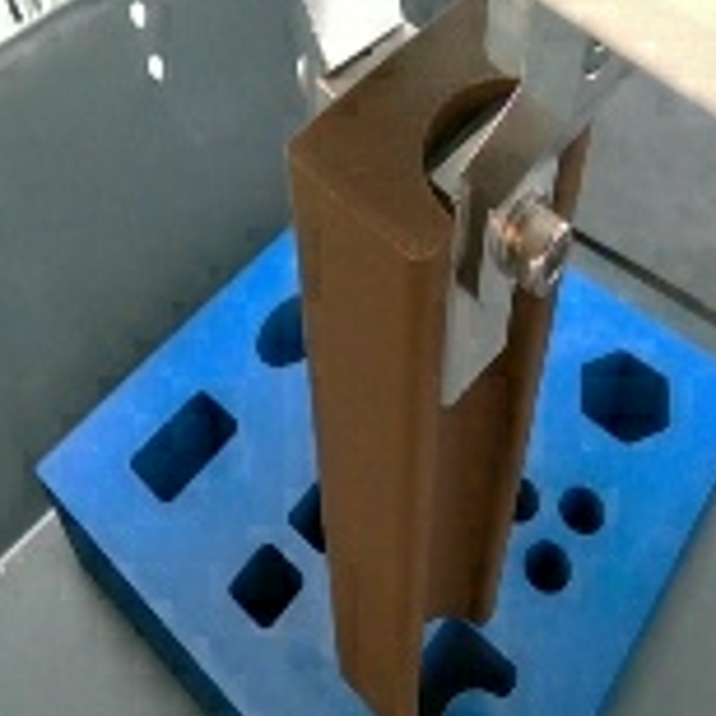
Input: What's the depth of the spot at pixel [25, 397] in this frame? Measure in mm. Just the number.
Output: 352
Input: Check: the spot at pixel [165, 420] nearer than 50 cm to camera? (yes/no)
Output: Yes.
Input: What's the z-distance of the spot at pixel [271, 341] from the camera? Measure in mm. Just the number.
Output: 365
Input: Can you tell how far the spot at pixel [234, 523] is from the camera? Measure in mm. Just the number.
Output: 295
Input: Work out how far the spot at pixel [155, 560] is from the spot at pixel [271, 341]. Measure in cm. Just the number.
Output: 10.9
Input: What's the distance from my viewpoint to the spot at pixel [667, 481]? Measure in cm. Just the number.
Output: 29.4
